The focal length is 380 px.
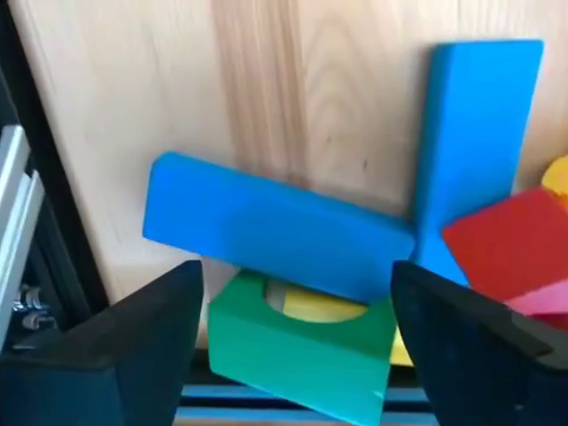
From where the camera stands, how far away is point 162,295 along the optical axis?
0.250 feet

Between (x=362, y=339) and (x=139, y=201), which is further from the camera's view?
(x=139, y=201)

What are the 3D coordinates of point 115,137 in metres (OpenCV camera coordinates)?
(-0.061, -0.027, 0.136)

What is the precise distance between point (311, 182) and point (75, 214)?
9.6 centimetres

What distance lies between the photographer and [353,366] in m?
0.114

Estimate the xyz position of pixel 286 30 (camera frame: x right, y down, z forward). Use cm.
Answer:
(0.1, -5.5, 11.6)

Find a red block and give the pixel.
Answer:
[531,266]

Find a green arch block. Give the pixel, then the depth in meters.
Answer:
(302, 342), 0.117 meters

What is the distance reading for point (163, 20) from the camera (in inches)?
4.64

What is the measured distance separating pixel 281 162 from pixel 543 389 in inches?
3.74

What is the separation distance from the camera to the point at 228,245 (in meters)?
0.129

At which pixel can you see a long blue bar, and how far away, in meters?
[272,243], 0.127 meters

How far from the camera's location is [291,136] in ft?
0.423

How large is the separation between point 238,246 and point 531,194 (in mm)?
88

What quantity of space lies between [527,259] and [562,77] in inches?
2.25

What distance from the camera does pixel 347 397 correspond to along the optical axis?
0.118 meters

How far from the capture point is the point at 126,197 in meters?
0.145

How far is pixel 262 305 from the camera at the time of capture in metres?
0.127

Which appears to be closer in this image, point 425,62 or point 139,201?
point 425,62
